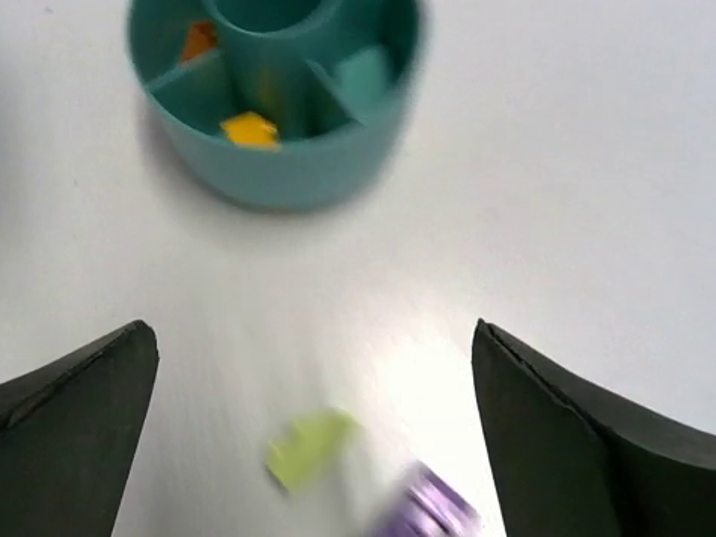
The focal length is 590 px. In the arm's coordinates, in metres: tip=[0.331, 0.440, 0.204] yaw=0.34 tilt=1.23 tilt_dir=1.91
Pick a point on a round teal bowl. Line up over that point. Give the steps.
Round teal bowl: pixel (275, 12)
Spot straight below the gripper: (319, 416)
Gap right in the image ≈ -0.027 m
Gap up in the image ≈ 0.202 m
Image right, in the arm's axes = (cos(yaw), sin(yaw)) = (cos(0.34), sin(0.34)) = (0.943, 0.333)
Image up, in the arm's axes = (-sin(yaw), cos(yaw)) = (-0.333, 0.943)
Move = gap right · image right + gap up · image up = -0.027 · (0.943, 0.333) + 0.202 · (-0.333, 0.943) = (-0.093, 0.181) m
Target = tip + move = (0.331, 0.440) + (-0.093, 0.181) = (0.238, 0.621) m
Distance to move = √((-0.093)² + 0.181²) = 0.203 m
Lined up already (within 0.02 m)? 0.203 ≥ 0.02, so no
